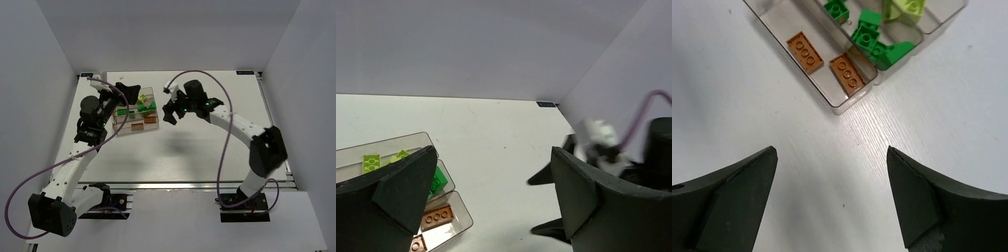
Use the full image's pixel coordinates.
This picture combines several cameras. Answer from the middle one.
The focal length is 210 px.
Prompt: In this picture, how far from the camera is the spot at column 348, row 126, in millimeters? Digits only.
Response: 474

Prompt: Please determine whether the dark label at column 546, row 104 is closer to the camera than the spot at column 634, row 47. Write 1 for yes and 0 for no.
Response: 0

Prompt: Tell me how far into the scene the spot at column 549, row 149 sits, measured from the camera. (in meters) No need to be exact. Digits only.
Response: 0.73

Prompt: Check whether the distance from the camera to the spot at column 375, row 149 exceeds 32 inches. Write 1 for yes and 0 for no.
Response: 0

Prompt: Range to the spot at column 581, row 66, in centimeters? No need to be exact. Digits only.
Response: 84

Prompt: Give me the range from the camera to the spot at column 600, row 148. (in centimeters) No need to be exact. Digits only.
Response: 22

